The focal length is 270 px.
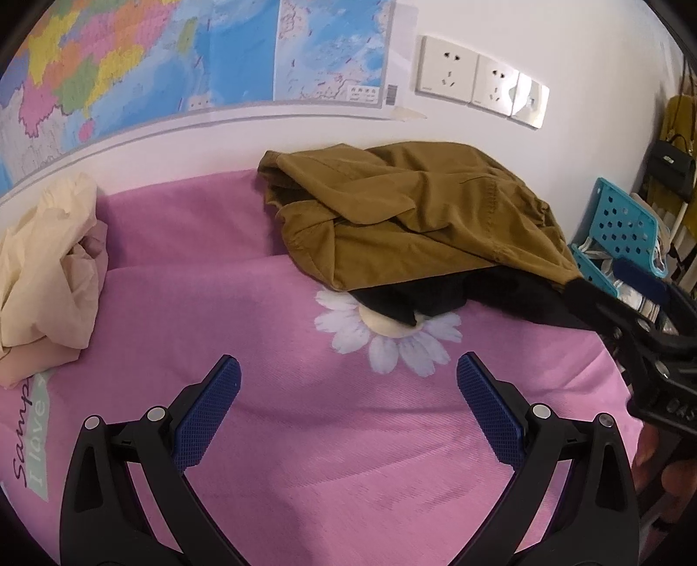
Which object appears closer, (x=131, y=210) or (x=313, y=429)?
(x=313, y=429)

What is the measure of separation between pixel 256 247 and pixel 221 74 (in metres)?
0.265

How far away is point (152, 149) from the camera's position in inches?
11.25

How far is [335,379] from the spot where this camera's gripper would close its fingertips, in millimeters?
123

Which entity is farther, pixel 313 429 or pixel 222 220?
pixel 222 220

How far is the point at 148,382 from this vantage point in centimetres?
21.4

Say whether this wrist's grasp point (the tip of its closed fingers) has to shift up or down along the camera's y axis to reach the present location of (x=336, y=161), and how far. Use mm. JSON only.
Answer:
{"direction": "up", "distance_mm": 193}

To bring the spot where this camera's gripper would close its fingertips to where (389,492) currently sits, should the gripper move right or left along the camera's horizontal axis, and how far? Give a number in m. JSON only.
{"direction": "right", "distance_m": 0.036}

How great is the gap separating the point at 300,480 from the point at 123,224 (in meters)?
0.429

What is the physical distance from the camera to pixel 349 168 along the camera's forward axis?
33.3 cm

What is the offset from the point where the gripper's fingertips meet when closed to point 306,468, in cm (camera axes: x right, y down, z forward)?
(-3.0, 11.4, 4.8)

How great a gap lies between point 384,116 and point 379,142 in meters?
0.043

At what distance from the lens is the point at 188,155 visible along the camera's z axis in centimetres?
31.7

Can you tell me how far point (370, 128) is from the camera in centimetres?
35.8

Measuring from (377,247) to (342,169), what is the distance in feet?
0.381

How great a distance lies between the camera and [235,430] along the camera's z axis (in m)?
0.194

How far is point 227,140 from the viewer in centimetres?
32.1

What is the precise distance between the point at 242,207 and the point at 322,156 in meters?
0.130

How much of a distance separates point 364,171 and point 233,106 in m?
0.205

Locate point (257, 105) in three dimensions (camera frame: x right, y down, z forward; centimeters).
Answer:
(-11.7, -24.0, 29.5)

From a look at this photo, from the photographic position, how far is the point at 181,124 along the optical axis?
278 millimetres

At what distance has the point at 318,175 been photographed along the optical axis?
1.078ft

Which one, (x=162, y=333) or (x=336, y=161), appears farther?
(x=336, y=161)

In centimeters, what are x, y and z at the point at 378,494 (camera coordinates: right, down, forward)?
(2.7, 16.7, 16.3)

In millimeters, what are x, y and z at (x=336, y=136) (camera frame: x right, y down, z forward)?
(-11, -216, 359)
